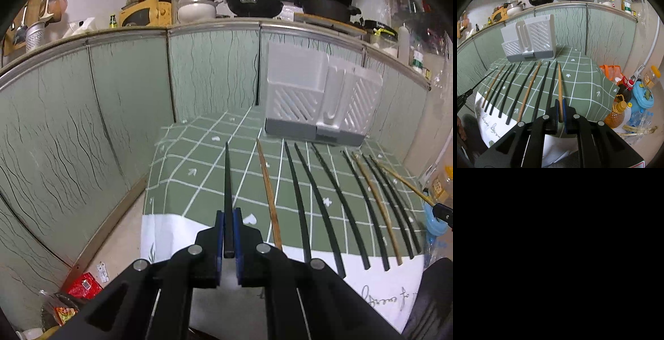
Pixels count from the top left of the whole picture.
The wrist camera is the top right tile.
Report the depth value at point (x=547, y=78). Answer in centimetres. 23.9
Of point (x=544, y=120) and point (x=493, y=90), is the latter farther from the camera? yes
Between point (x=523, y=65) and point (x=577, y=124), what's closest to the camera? point (x=577, y=124)
